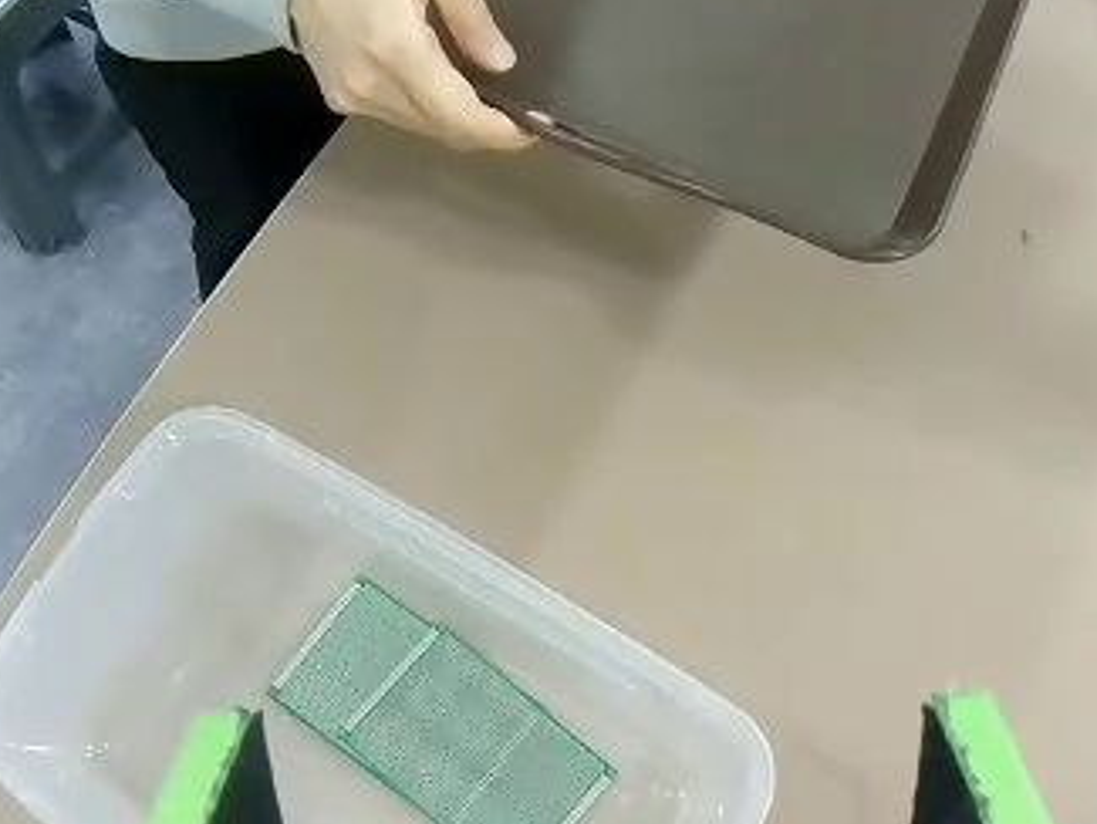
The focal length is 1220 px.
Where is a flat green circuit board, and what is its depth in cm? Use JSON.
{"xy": [443, 724], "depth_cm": 58.4}
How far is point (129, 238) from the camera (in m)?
1.682
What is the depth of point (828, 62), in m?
0.556
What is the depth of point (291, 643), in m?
0.597
